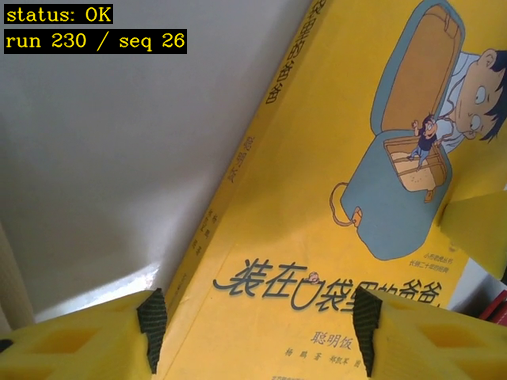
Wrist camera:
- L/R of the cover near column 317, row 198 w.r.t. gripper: right
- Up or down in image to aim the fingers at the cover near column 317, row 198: up
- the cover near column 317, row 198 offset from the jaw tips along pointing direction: 3.3 centimetres
